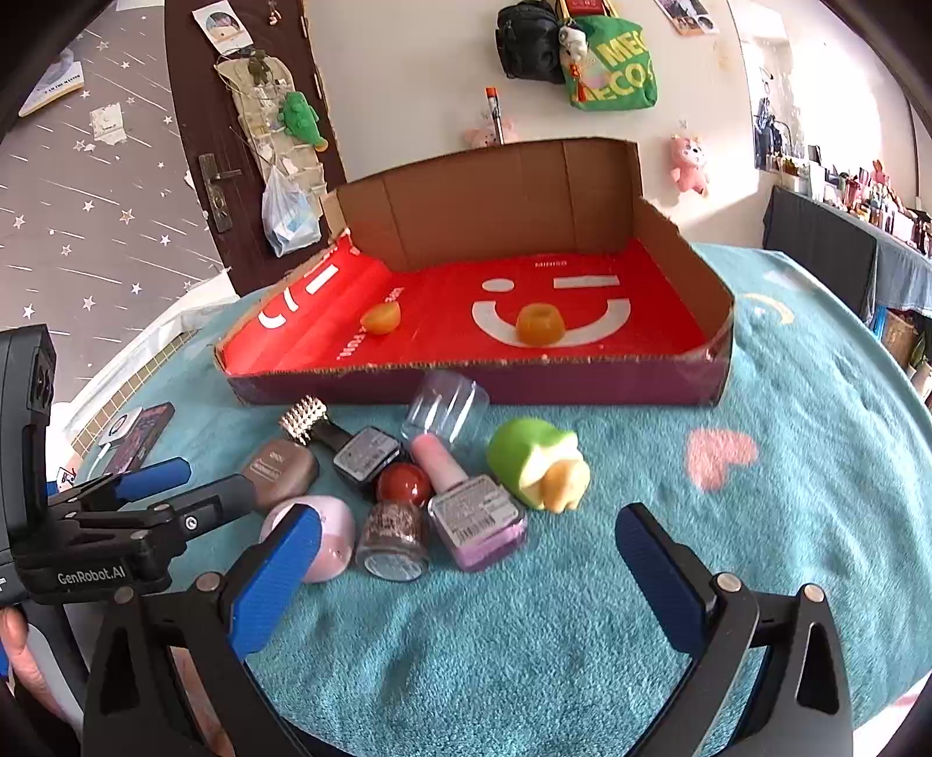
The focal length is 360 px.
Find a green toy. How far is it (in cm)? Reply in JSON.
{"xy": [535, 458], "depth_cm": 14.1}
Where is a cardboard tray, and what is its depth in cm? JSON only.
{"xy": [435, 227], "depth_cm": 39.1}
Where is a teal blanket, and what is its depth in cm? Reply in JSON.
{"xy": [348, 645], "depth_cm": 12.1}
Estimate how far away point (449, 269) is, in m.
0.405
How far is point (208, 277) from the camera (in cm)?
69.6
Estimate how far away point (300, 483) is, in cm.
18.5
